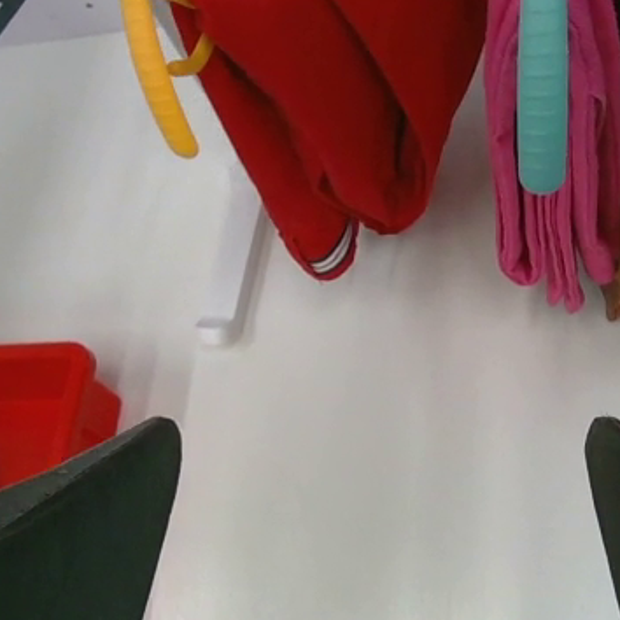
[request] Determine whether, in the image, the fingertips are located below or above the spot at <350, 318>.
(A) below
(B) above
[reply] A
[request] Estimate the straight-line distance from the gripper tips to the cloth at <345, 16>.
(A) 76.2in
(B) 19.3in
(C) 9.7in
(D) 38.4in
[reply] C
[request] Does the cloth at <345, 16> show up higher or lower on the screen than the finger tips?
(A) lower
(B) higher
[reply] B
